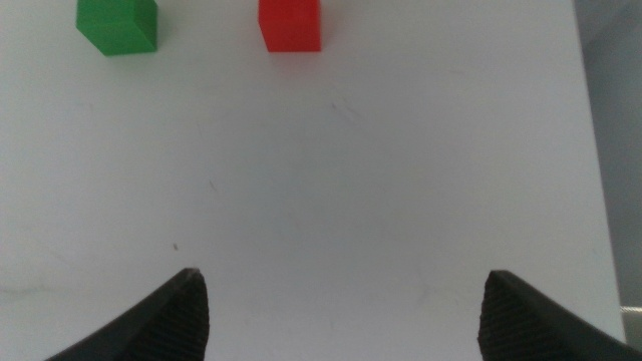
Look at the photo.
**I want to know how far the green cube located at (118, 24) is from the red cube located at (291, 24). Give it in centimeters. Just the number.**
14.8

**Seen from the camera, which is farther off, point (339, 298) or point (243, 19)?**
point (243, 19)

**Point (5, 84) to point (590, 210), how far, in centimeters? Just the number.**
54.6

**From this vantage point, how far off is the red cube located at (291, 24), in centimeters? Just the number.**
38.2

**What is the depth value of the green cube located at (118, 24), in centimeters? Just the number.**
39.1

**Camera distance of point (138, 254), in centimeters? Just the number.**
39.6

**Distance of point (590, 210) from camera < 100 centimeters? Reply YES or NO.**
YES

**Find the depth of point (432, 50). Give it in centimeters. Just the number.**
43.1

